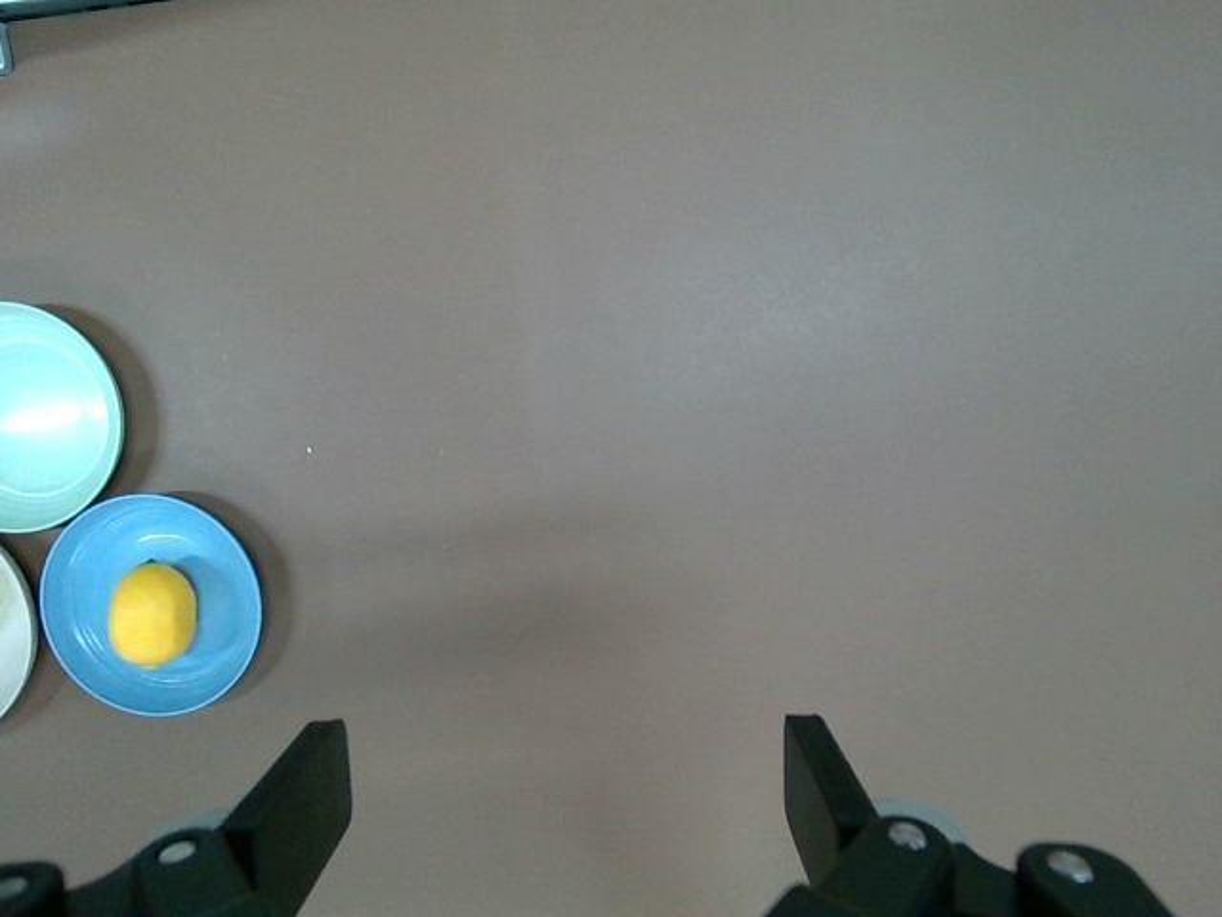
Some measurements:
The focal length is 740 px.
- If a camera held a short fixed distance away must tile images to capture a whole object, which of the blue plate seen at 125,533 or the lemon would need more tiles?
= the blue plate
- To drop the blue plate seen at 125,533 out of the shot soonest, which way should the camera pan, right or left?
= right
- Which half of the photo should I crop off to keep the lemon, left or right?
= right
- If this photo were rotated 360 degrees, which side would the blue plate seen at 125,533 be on, right or left?
= left
- Could the robot's hand more easily wrap fully around the lemon than around the blue plate seen at 125,533?
= yes
